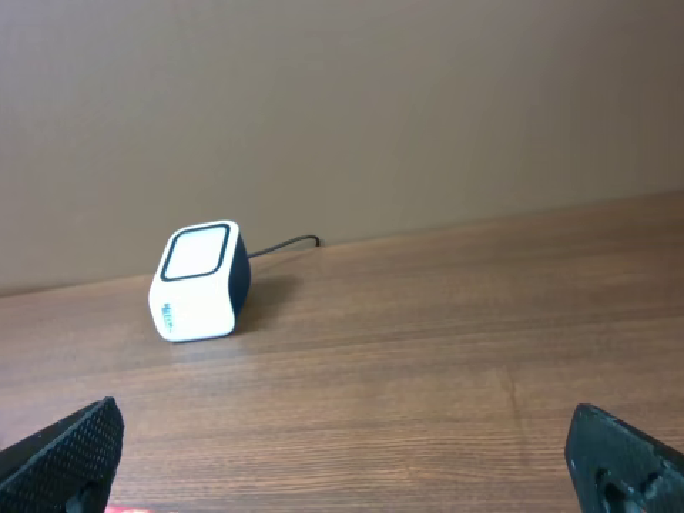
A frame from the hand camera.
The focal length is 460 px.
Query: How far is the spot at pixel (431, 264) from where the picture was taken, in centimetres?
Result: About 53.5 centimetres from the camera.
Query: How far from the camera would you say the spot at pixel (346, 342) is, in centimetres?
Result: Around 43.2 centimetres.
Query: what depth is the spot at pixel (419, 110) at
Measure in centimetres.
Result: About 55.0 centimetres.
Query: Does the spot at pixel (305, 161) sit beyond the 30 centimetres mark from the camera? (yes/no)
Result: Yes
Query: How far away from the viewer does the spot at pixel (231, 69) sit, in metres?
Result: About 0.548 metres from the camera.
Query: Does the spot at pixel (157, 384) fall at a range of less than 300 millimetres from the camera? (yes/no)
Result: No
